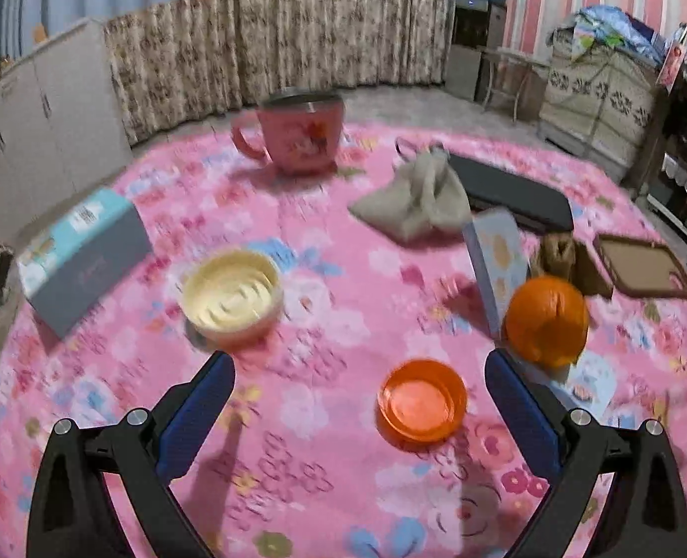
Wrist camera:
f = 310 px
From where the camera stands, is the pink floral table seen at (308, 488) or the orange lid seen at (421, 400) closer?
the pink floral table
From where the camera stands, is the cream lid seen at (231, 293) or the beige cloth pouch seen at (416, 199) closer?
the cream lid
From where the camera stands, is the spot at (180, 247) or the small card seen at (495, 260) closer?
the small card seen at (495, 260)
From where the camera stands, is the pink mug seen at (298, 130) or the spot at (481, 133) closer?
the pink mug seen at (298, 130)
